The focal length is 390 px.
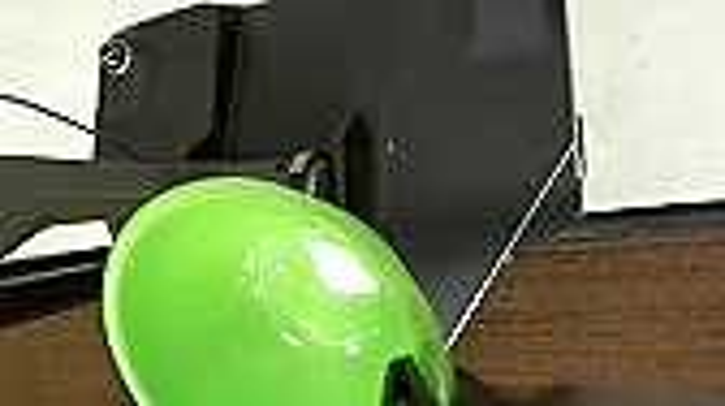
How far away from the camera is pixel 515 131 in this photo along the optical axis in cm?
38.5

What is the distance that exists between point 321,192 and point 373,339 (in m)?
0.23

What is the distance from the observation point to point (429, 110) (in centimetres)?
41.1

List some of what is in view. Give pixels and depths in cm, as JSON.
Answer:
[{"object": "green bowl", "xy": [269, 304], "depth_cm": 17.1}]

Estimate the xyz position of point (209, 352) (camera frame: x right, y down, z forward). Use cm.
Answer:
(-6.1, 6.0, 15.7)

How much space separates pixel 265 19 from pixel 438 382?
56.0 centimetres

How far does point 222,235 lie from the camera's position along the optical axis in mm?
155

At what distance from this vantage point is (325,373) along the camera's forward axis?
0.16 meters

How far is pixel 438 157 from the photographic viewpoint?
405 millimetres

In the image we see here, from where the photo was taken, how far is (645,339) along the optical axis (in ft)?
2.03

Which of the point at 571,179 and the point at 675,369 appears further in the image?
the point at 675,369

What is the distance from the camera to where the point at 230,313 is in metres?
0.17

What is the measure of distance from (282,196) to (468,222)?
290 mm

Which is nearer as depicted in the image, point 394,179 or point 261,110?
point 394,179

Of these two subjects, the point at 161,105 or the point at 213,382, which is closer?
the point at 213,382

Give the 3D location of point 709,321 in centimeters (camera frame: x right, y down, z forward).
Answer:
(54.1, 18.5, 60.4)

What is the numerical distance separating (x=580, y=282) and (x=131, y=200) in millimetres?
648

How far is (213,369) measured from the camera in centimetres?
15.4
